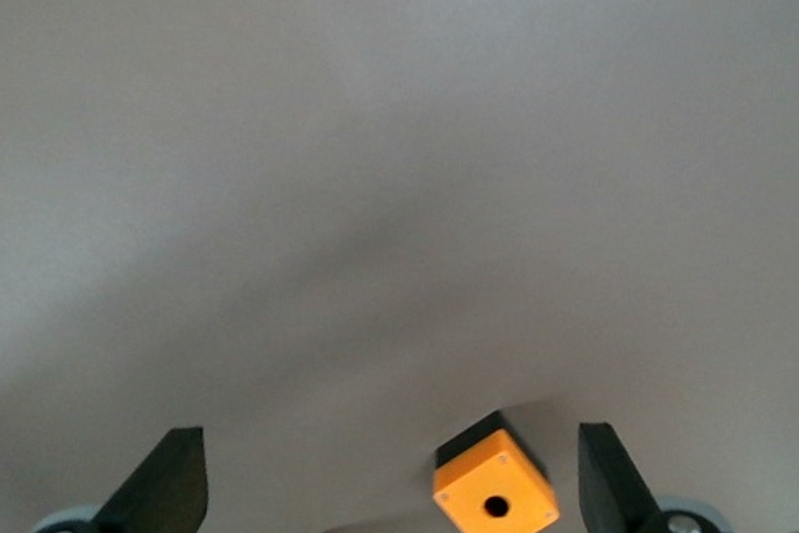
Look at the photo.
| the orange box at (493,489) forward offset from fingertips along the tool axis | 31.9 centimetres |
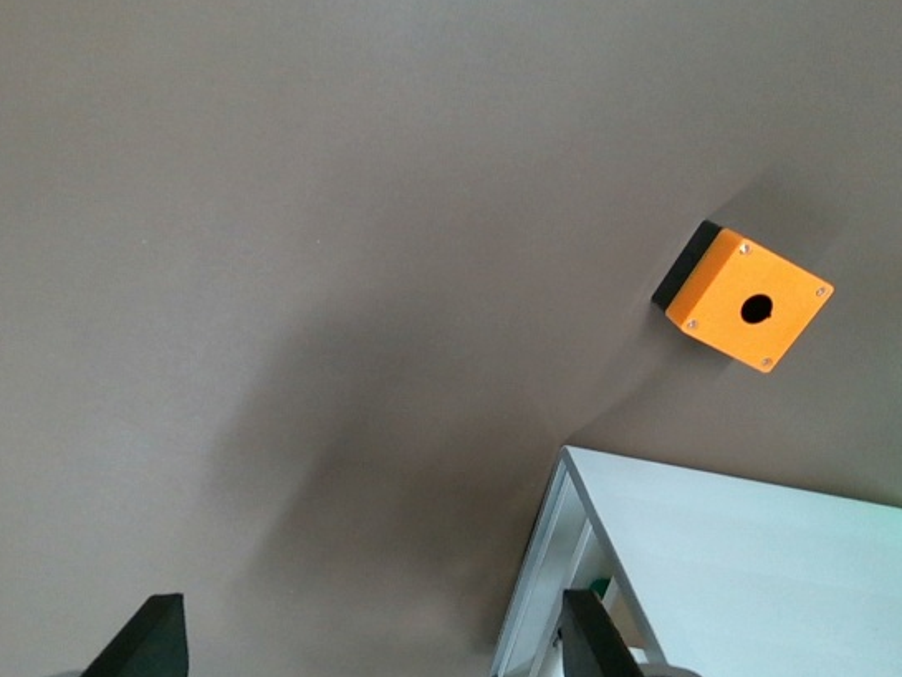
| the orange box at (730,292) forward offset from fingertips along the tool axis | 26.8 centimetres |
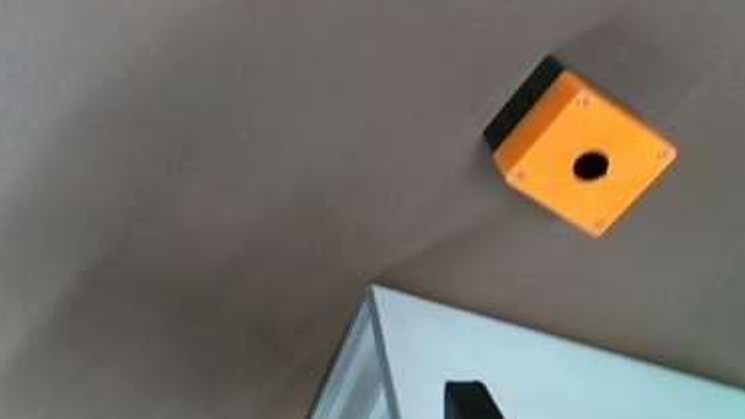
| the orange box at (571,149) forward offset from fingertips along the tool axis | 29.6 centimetres |
